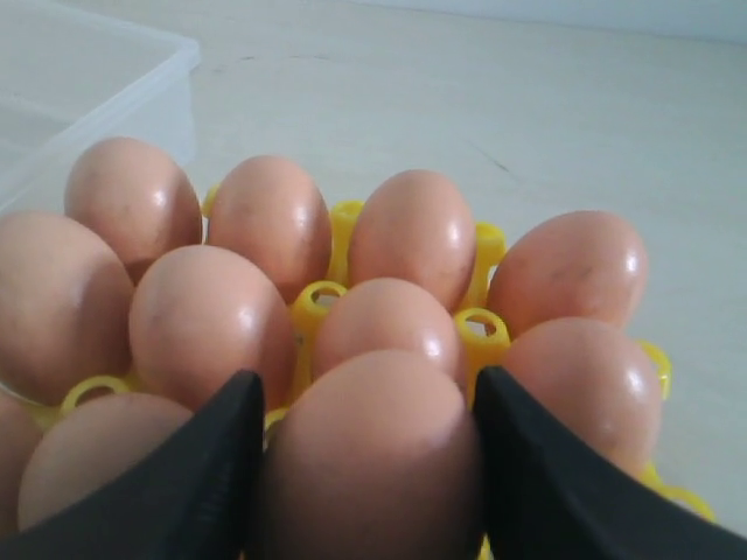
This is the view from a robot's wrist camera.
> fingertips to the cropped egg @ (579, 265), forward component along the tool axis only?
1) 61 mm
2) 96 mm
1)
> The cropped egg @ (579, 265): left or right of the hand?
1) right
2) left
1)
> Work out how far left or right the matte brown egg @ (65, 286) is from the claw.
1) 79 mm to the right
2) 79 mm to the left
2)
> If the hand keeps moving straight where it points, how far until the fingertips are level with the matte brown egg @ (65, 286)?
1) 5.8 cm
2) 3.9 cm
2)
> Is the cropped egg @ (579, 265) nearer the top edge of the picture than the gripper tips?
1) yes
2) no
1)
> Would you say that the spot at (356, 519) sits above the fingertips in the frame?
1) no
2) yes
1)
